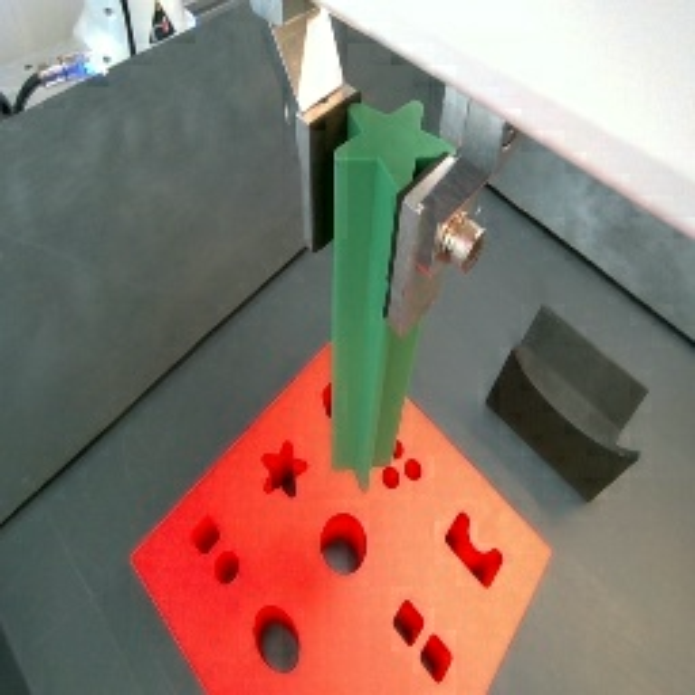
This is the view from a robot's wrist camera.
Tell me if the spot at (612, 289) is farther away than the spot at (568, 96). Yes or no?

yes

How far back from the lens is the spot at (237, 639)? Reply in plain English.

29.2cm from the camera.

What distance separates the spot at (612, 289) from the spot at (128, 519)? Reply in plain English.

They're about 58.1cm apart.

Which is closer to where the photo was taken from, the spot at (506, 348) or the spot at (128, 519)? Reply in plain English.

The spot at (128, 519) is nearer.

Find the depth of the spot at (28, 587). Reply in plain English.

Somewhere near 34.1cm.

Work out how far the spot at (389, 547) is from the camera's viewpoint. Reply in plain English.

Looks like 32.6cm.

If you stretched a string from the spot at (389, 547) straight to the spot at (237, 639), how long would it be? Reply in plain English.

That's roughly 12.0cm.

